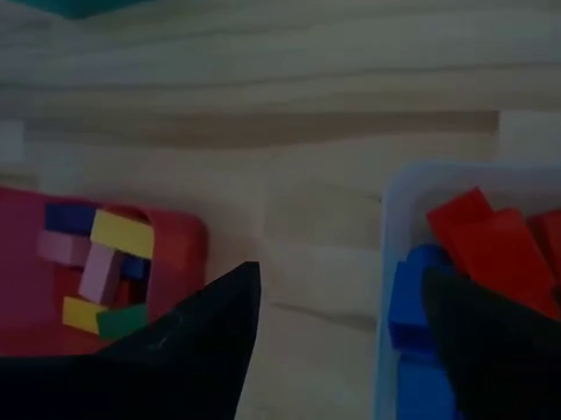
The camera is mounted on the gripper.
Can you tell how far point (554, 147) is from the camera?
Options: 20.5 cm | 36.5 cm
20.5 cm
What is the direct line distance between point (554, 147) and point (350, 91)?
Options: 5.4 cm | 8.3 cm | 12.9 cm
12.9 cm
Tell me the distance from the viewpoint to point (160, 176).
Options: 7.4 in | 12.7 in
12.7 in
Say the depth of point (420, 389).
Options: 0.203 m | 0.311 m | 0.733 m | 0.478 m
0.203 m
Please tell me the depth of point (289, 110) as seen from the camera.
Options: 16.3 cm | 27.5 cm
27.5 cm
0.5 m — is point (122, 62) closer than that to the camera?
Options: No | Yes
Yes
